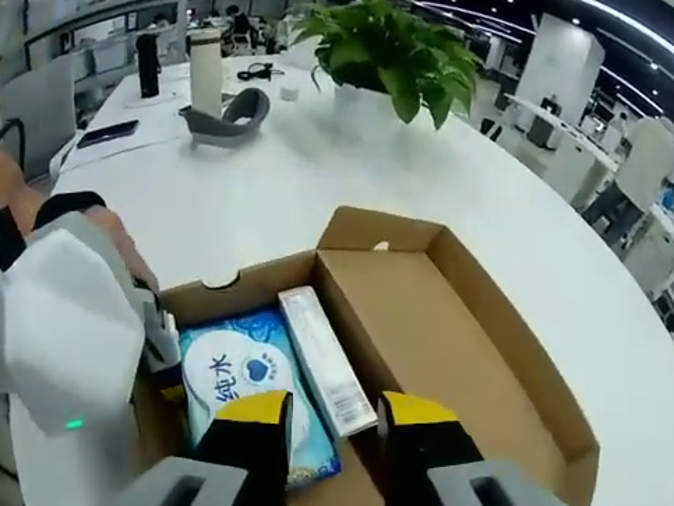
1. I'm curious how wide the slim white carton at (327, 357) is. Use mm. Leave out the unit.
31
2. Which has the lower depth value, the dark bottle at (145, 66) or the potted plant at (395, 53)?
potted plant
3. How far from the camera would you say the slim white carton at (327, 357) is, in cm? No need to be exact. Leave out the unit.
20
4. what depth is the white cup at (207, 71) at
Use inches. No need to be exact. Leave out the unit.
18
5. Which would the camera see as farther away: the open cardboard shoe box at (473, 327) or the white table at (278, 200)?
white table
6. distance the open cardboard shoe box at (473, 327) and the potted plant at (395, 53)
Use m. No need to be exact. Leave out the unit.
0.44
